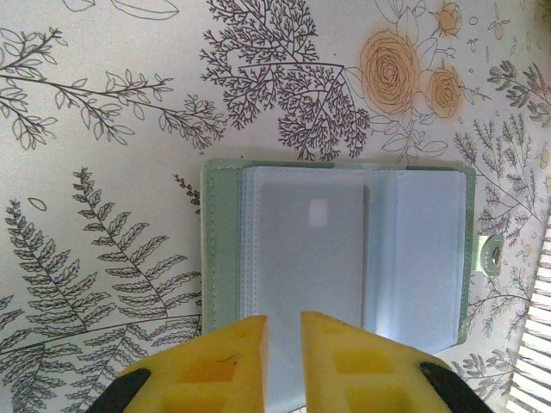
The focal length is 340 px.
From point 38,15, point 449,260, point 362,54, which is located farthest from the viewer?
point 449,260

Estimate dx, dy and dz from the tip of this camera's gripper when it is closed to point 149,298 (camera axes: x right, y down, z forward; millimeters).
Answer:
(-46, -3, 21)

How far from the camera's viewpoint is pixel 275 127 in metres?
0.133

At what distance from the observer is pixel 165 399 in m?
0.058

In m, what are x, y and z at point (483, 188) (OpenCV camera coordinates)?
(0.126, -0.011, 0.205)

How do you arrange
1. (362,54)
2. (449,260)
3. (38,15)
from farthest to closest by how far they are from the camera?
(449,260)
(362,54)
(38,15)

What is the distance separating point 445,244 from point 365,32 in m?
0.113

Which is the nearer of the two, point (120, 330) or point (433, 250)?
point (120, 330)

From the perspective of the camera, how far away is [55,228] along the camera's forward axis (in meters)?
0.100

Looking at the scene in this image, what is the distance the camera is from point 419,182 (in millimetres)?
159

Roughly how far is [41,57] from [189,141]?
0.048m

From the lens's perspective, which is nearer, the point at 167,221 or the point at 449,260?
the point at 167,221

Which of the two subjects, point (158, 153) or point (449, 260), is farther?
point (449, 260)

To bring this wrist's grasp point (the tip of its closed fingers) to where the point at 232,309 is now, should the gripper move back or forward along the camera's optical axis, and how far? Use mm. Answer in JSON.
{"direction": "forward", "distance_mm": 32}

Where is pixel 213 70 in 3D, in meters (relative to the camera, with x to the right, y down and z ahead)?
(-0.023, -0.049, 0.120)

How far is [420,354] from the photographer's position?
6.7cm

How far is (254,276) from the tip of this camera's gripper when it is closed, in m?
0.032

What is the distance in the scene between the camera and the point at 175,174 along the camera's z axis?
0.116 metres

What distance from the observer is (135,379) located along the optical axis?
0.201 feet

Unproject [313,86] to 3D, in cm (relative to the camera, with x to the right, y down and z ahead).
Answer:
(1.5, -5.1, 14.1)

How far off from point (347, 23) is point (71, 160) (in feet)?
0.405

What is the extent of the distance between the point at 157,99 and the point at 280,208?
5.6 cm

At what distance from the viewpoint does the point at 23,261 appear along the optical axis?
0.097 meters

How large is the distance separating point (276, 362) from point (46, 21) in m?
0.135

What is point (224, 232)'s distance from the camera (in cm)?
12.3

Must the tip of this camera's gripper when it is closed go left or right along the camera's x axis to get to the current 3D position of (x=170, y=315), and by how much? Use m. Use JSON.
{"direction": "left", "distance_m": 0.040}

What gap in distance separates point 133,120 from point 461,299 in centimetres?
19.4
